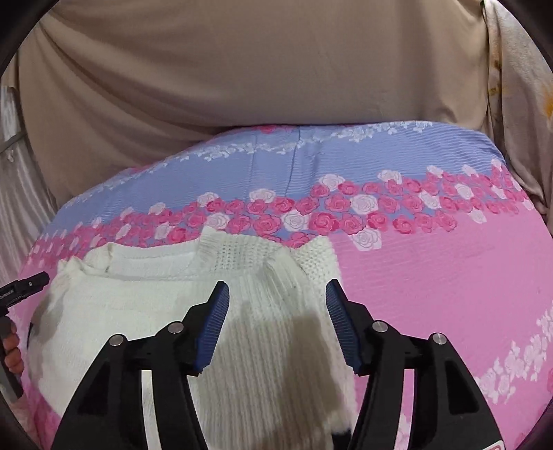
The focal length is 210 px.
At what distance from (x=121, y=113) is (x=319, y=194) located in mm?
562

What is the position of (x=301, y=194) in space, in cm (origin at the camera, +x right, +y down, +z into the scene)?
(3.2, -5.2, 29.3)

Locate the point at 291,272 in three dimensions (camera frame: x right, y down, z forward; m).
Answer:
(0.011, 0.033, 0.173)

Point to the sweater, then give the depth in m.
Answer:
[138, 287], 0.201 m

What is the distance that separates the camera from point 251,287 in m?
0.178

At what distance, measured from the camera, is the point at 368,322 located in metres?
0.082

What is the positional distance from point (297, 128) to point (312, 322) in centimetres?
42.2

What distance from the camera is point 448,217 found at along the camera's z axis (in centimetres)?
22.2

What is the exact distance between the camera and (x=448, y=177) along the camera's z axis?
27.0 centimetres

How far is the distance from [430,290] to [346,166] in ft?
0.722

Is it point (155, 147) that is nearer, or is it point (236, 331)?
point (236, 331)

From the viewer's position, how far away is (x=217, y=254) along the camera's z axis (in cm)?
22.3

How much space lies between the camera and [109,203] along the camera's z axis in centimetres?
38.5

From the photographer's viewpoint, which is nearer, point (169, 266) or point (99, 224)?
point (169, 266)

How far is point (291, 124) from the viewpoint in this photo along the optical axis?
0.453 metres

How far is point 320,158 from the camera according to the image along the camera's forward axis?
1.097 ft

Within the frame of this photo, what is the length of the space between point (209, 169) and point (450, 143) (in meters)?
0.484

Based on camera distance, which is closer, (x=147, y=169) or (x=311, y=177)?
(x=311, y=177)
